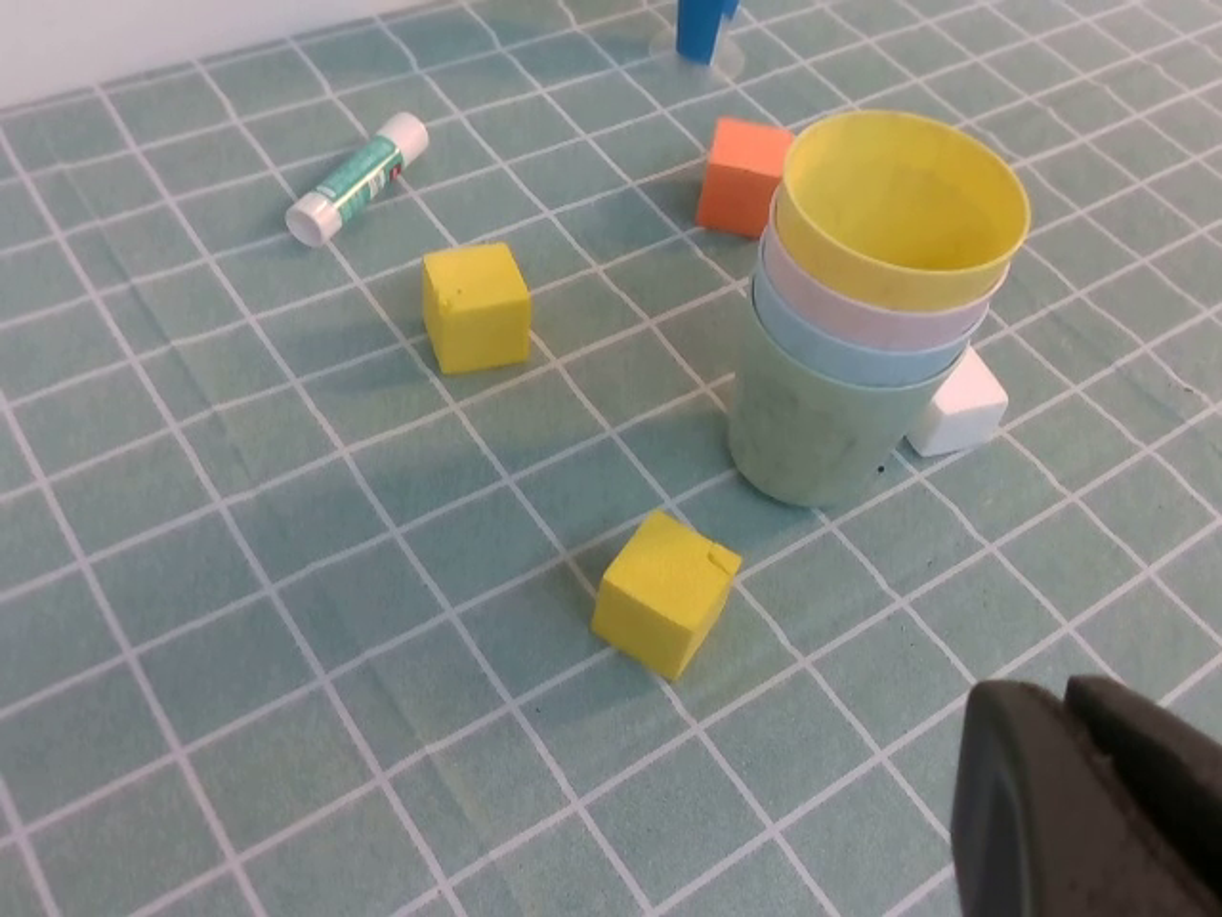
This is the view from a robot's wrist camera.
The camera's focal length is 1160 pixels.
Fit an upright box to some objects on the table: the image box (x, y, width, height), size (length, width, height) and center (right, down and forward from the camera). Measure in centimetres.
1. yellow cube: [592, 510, 149, 170], [3.7, 3.7, 3.6], [1.8, 4.9, 39.1] cm
2. stacked plastic cups: [729, 111, 300, 395], [7.1, 6.6, 14.0], [8.0, -3.8, 40.3] cm
3. yellow cube: [422, 243, 109, 131], [3.8, 3.6, 3.7], [-5.5, -5.6, 46.1] cm

